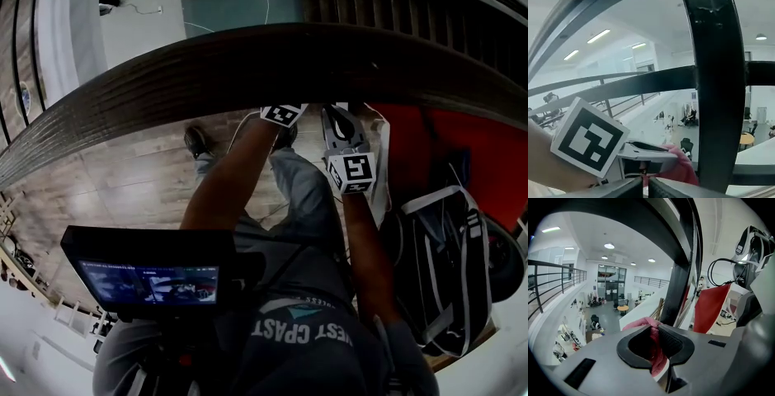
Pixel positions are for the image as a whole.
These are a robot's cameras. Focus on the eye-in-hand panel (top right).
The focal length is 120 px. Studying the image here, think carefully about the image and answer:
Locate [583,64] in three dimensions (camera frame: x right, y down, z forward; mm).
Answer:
(-4044, -2228, 6477)

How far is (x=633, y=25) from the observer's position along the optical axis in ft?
9.34

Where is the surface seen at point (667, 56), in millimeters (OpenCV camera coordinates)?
(834, -2314, 6312)

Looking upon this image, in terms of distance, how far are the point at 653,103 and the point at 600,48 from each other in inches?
191.54

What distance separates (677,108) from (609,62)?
5440 millimetres

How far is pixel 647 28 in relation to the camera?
3.60 meters

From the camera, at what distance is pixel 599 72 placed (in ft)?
20.32

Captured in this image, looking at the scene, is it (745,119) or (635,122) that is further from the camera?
(745,119)

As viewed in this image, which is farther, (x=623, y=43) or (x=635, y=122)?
(x=623, y=43)

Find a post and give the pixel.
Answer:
(716,82)

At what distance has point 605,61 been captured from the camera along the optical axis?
5941mm

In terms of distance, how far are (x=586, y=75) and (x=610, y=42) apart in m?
2.49

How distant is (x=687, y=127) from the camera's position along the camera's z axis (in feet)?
25.16

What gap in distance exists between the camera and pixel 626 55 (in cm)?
543.6

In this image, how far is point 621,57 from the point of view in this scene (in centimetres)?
555.3

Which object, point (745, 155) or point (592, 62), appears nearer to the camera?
point (745, 155)

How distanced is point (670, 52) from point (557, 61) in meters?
6.67

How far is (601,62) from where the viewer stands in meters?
6.04
